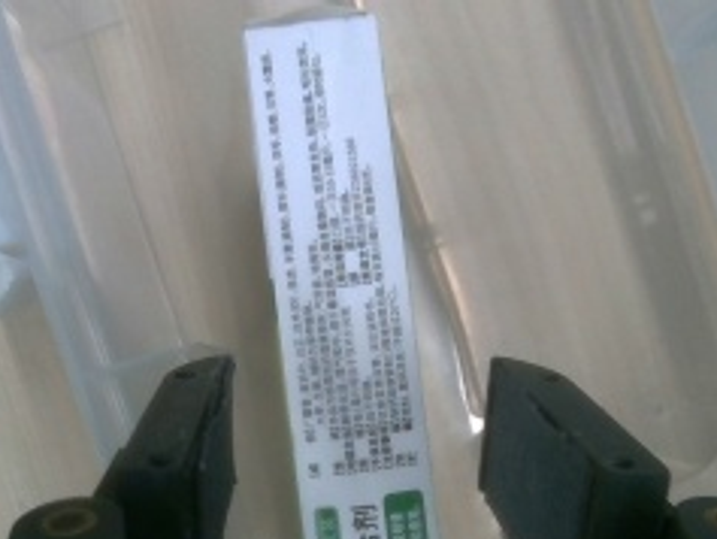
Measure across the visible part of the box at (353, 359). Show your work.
Actual span ≈ 2.7 cm
Endpoints: (282, 368), (415, 353)
Apparent span = sqrt((415 - 282)^2 + (368 - 353)^2) = 134 px
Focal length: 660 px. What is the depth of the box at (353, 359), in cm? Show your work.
Distance = focal length * actual span / apparent span = 660 * 2.7 / 134 = 13.3 cm
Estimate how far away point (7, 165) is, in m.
0.13
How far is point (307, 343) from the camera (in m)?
0.13
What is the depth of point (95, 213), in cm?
22.8
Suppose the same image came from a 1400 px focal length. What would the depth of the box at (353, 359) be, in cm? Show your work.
Distance = focal length * actual span / apparent span = 1400 * 2.7 / 134 = 28.2 cm
